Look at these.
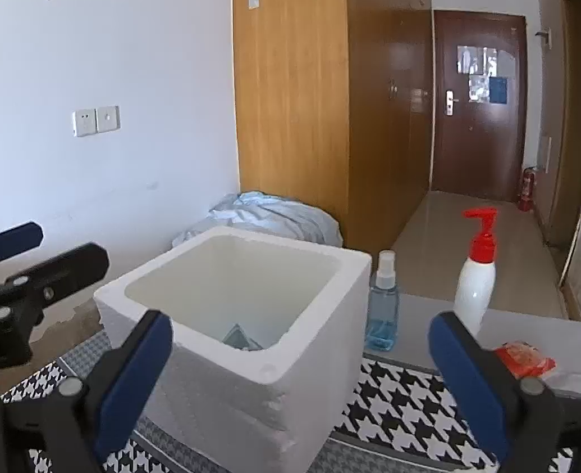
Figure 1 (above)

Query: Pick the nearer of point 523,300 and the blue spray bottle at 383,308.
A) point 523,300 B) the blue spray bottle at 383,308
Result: B) the blue spray bottle at 383,308
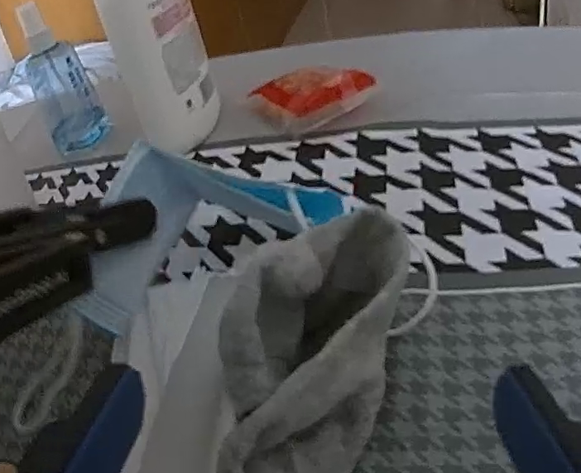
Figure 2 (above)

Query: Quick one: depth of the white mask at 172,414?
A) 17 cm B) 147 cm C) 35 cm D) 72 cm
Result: A) 17 cm
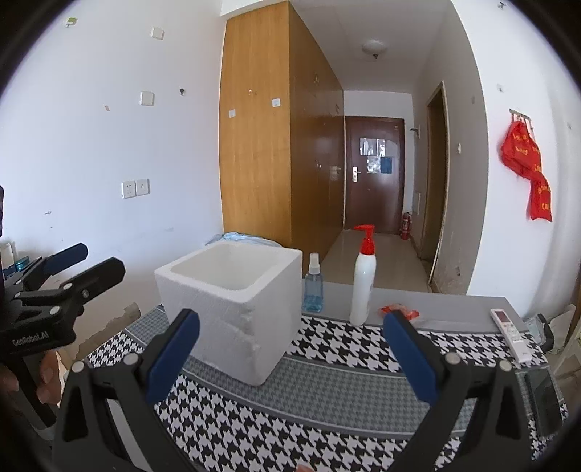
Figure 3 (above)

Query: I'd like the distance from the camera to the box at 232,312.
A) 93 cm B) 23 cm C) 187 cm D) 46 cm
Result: B) 23 cm
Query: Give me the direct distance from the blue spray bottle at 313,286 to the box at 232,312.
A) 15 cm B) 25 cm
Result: B) 25 cm
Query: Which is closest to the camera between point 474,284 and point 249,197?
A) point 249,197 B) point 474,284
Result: B) point 474,284
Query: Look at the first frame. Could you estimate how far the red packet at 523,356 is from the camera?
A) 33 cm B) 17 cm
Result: A) 33 cm
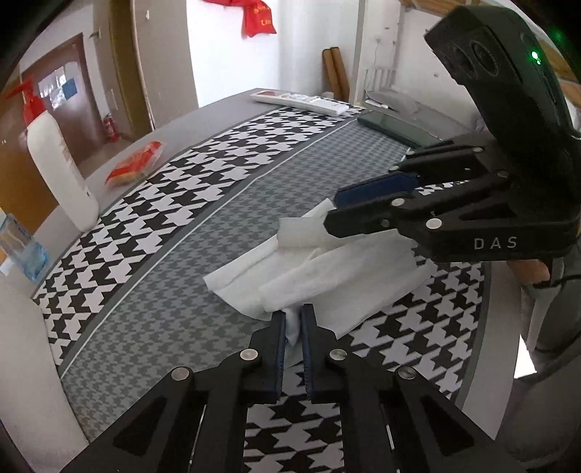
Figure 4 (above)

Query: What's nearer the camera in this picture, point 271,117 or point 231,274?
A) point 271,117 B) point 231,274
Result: B) point 231,274
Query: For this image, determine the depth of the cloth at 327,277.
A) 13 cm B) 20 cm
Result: A) 13 cm
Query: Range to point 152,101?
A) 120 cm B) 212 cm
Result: A) 120 cm
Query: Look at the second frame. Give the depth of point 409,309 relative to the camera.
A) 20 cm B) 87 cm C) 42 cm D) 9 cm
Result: A) 20 cm
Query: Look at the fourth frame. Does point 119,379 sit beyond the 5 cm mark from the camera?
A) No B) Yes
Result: B) Yes
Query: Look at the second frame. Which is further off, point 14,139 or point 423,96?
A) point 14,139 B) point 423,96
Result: A) point 14,139
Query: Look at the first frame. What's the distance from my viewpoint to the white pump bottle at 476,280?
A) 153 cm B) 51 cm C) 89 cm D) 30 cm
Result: D) 30 cm
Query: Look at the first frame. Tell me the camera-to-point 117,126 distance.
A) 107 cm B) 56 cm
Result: A) 107 cm
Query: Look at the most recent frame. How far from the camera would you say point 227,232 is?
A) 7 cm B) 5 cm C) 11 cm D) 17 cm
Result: D) 17 cm
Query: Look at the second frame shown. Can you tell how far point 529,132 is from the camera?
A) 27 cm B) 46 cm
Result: A) 27 cm
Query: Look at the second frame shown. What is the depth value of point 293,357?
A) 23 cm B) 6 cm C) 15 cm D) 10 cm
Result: C) 15 cm
